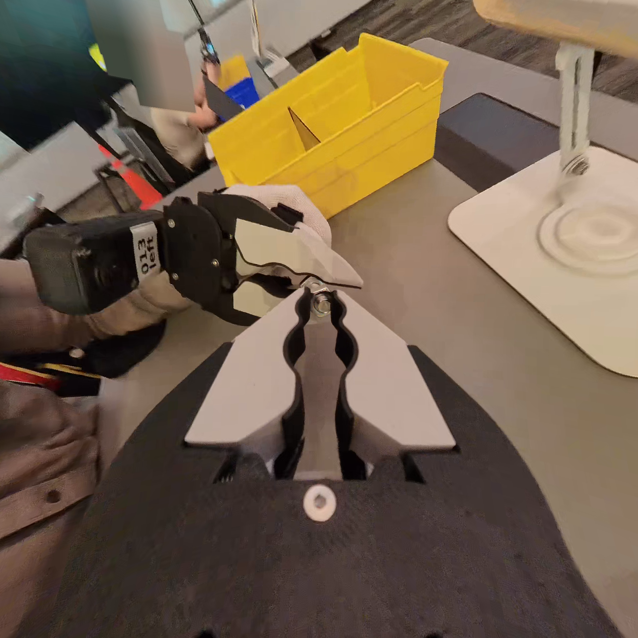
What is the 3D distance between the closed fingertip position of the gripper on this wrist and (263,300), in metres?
0.059

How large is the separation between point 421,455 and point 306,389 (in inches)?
8.73

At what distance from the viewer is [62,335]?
1.141 feet

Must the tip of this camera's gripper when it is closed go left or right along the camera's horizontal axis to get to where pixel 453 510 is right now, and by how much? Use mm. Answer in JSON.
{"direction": "right", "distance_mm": 24}

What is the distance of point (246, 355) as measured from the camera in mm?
89

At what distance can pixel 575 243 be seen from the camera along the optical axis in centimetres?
23.8

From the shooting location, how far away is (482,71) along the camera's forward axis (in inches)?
16.62

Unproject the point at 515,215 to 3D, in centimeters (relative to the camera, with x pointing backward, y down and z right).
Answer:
(-28.0, -10.9, 20.6)

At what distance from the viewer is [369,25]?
11.608 feet

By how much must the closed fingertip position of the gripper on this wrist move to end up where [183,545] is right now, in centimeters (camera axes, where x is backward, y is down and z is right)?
(10.8, 5.2, -2.3)

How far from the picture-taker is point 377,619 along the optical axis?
0.038 meters

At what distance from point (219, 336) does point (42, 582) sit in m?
0.265

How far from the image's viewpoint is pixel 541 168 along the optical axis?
296mm

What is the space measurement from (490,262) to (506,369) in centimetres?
10.8

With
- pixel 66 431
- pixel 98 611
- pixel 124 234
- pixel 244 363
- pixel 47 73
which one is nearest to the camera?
pixel 98 611

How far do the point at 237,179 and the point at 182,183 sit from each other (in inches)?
69.96

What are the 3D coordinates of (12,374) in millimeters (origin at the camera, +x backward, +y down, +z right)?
(-1142, 238, -1307)

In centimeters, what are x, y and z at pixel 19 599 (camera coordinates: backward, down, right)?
(-22.0, 23.0, -24.6)

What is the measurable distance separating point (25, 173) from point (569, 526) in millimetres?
6373

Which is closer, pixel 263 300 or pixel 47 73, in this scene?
pixel 263 300

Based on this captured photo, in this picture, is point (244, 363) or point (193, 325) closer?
point (244, 363)

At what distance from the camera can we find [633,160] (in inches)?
10.52

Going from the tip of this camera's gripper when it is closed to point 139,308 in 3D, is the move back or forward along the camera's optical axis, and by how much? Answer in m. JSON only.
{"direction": "forward", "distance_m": 0.197}

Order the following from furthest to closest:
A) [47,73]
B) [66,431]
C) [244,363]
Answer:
[47,73], [66,431], [244,363]

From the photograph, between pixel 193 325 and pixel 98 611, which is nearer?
pixel 98 611

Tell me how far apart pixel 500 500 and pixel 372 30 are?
5.071 m

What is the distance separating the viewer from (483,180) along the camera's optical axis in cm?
32.1
